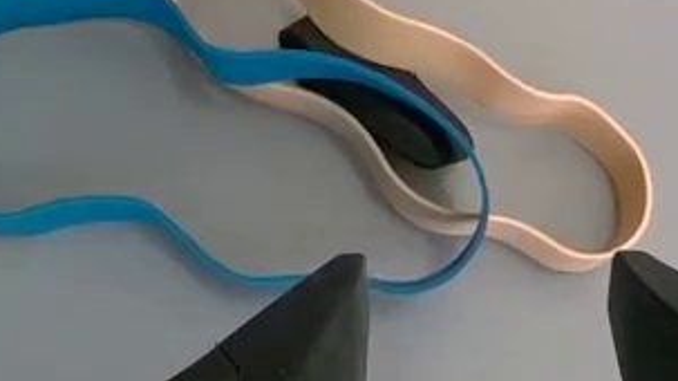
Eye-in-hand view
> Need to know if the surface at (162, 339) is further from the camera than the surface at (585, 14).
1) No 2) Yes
1
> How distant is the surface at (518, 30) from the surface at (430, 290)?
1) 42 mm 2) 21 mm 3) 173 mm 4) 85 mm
4
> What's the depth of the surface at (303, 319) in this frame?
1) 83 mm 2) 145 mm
1
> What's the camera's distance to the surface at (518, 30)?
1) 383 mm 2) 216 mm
2
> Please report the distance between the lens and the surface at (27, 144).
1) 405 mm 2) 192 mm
2
